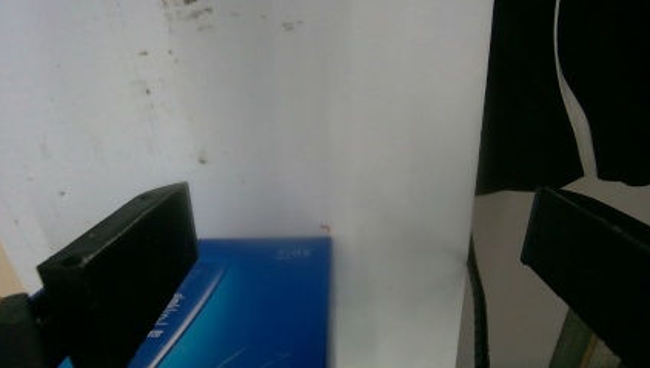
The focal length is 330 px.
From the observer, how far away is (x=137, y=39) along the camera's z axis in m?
0.28

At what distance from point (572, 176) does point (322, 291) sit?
0.34 meters

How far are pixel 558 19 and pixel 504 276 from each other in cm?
94.3

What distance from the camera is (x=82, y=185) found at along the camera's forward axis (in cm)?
33.3

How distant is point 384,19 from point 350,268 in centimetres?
24.2

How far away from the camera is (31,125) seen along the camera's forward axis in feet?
1.02

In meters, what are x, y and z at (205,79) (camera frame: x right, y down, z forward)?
(-0.104, -0.091, 0.288)

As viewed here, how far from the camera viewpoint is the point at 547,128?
374 mm

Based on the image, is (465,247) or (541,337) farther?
(541,337)

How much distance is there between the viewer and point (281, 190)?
326mm

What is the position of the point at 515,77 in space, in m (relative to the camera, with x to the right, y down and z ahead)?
(0.206, -0.115, 0.358)

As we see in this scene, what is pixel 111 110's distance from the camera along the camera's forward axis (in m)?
0.30

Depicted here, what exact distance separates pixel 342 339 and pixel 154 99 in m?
0.33

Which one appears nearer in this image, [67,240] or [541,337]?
[67,240]

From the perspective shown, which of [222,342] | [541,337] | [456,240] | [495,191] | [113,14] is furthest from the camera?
[541,337]

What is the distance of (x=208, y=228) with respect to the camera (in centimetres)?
34.6

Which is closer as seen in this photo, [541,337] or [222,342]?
[222,342]

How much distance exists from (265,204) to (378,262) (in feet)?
0.44

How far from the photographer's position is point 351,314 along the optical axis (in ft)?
1.26

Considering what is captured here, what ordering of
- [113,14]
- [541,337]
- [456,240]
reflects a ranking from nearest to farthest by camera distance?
1. [113,14]
2. [456,240]
3. [541,337]

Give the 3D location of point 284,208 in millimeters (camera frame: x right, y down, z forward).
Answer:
(-41, 25, 333)

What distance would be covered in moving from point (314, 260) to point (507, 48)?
0.974 feet

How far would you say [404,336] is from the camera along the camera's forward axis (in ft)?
1.29
